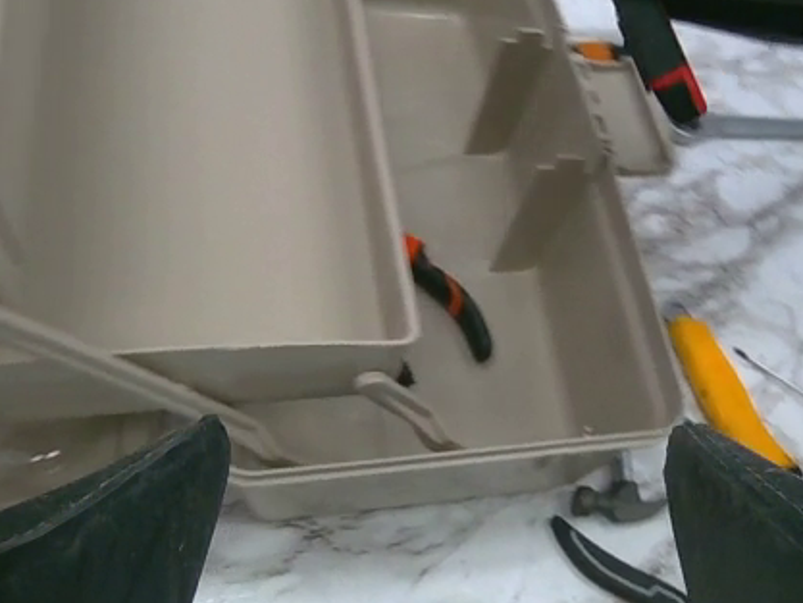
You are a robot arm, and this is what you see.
[request] What is the depth gap between the gripper fingertips and the toolbox at (x=264, y=78), along the approach direction only, in mm?
[reply] 229 millimeters from the fingertips.
[request] Is the gripper to the left of the toolbox at (x=264, y=78) in the image? True or false?
[reply] false
